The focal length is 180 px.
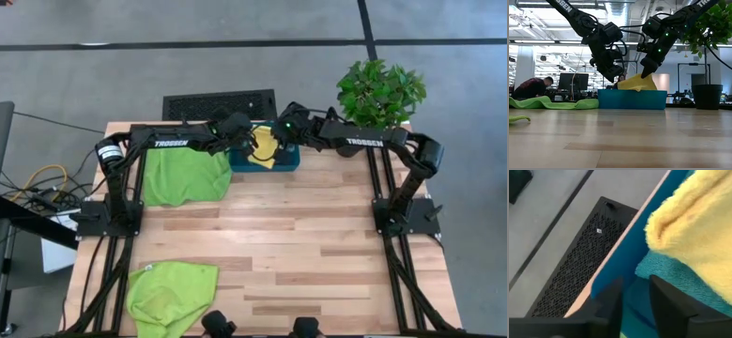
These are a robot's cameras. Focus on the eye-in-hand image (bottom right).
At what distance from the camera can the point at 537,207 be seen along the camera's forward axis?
190.7 centimetres

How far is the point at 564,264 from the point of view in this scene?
0.654m

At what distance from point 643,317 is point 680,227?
117 millimetres

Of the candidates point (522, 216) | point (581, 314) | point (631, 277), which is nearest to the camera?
point (581, 314)

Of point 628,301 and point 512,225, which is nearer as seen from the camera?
point 628,301

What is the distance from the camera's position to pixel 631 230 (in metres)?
0.181

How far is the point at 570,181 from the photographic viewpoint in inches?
70.02

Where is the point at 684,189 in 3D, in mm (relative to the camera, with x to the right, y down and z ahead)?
(47, -47, 127)

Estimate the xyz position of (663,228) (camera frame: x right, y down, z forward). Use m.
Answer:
(0.035, -0.021, 0.143)

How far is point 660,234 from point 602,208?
0.543 m

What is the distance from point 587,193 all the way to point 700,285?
159.0cm

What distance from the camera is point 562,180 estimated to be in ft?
6.062

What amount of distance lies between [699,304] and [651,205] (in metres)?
0.137

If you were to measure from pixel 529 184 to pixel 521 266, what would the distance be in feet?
3.500

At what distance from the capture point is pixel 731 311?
15.8 cm

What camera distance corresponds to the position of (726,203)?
0.389 ft

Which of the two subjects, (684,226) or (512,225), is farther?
(512,225)

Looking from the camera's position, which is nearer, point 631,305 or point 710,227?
point 710,227

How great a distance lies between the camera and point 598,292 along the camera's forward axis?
6.90 inches

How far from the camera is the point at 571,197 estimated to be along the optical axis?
5.557 feet

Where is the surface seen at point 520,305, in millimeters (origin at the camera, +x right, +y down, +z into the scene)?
(-897, 458, 1551)

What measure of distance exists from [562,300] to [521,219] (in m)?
1.749

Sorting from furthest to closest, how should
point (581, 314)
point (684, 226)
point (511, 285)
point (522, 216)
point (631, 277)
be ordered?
point (522, 216) → point (511, 285) → point (631, 277) → point (684, 226) → point (581, 314)
